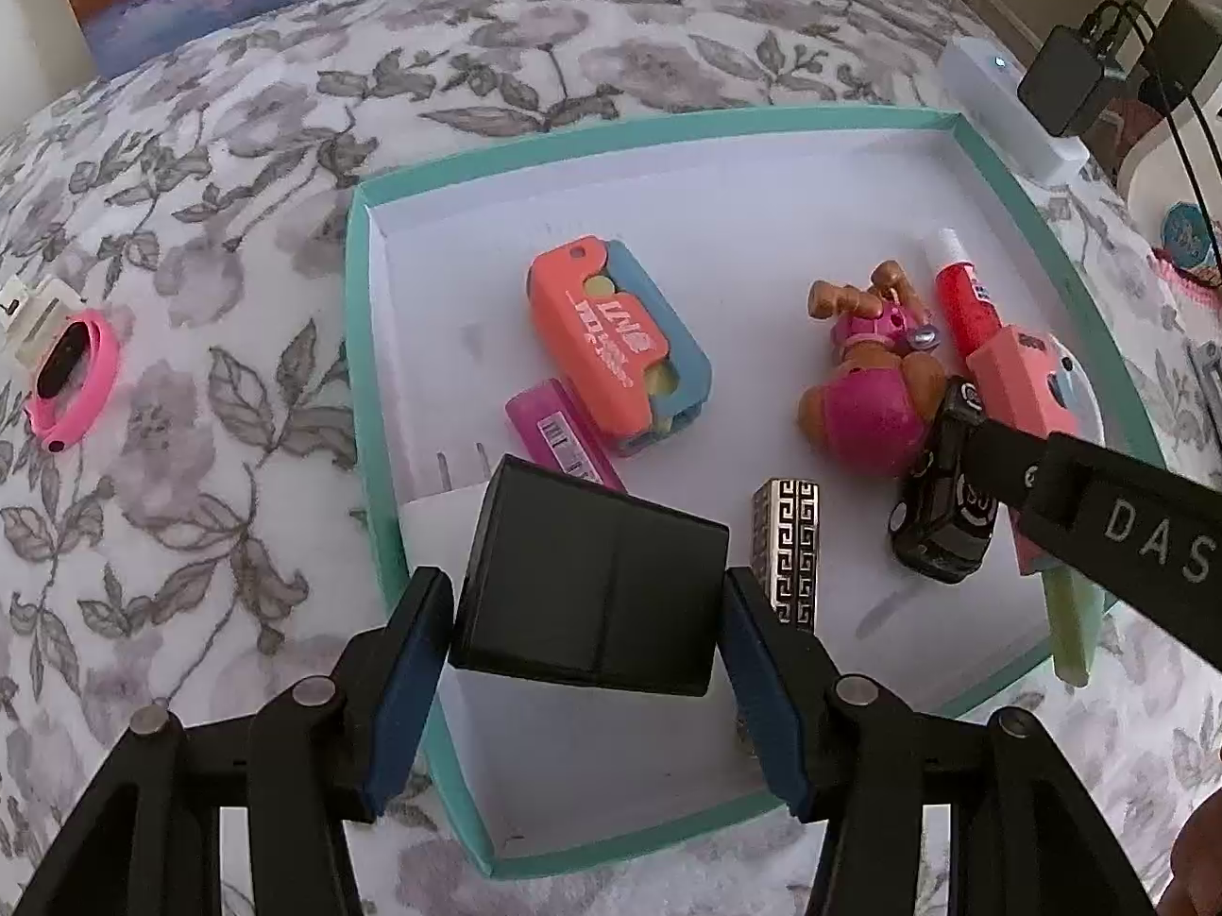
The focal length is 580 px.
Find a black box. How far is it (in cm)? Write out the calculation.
Pixel: (590, 586)
Endpoints: (573, 687), (619, 492)
Size in pixels = √((619 − 573)² + (687 − 492)²) = 200 px
Real size ≈ 3.8 cm
Depth = focal length × real size / size in pixels = 580 × 3.8 / 200 = 11.0 cm
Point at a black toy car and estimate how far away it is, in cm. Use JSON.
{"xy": [943, 510], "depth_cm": 14.8}
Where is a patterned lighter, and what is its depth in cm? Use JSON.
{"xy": [788, 549], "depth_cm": 15.2}
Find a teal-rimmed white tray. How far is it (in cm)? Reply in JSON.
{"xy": [365, 311], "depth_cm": 18.0}
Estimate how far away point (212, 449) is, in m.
0.189
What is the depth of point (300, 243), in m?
0.222
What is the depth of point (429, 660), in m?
0.090
